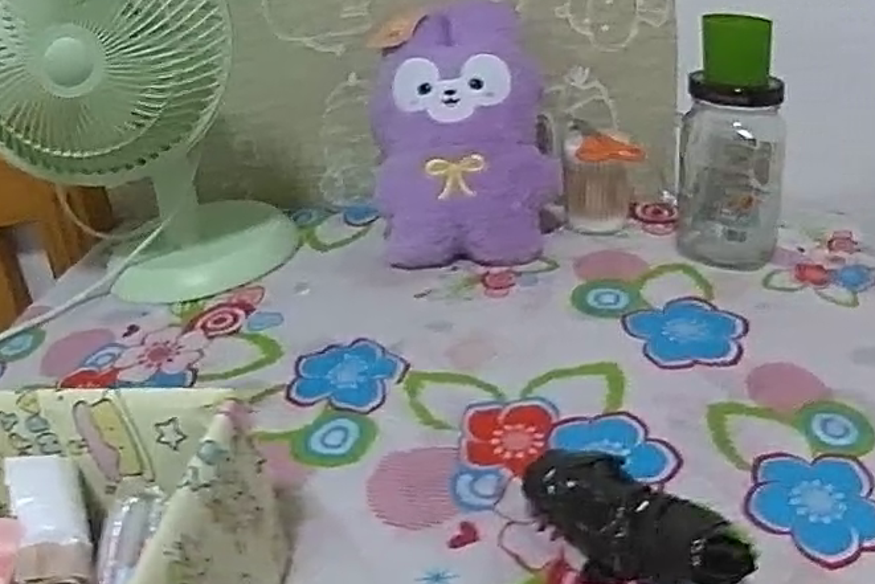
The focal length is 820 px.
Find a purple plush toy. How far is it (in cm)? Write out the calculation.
Pixel: (470, 179)
Opposite edges: (375, 138), (536, 128)
Span in pixels = sqrt((536 - 375)^2 + (138 - 128)^2) = 161 px
Actual span ≈ 12.6 cm
Distance from the camera = focal length * actual span / span in pixels = 820 * 12.6 / 161 = 64.2 cm
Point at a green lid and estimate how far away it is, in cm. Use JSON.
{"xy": [735, 41], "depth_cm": 49.8}
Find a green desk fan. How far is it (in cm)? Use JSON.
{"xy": [88, 29], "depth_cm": 46.0}
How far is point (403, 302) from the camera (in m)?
0.582
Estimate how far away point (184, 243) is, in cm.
65.7
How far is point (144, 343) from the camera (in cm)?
57.2
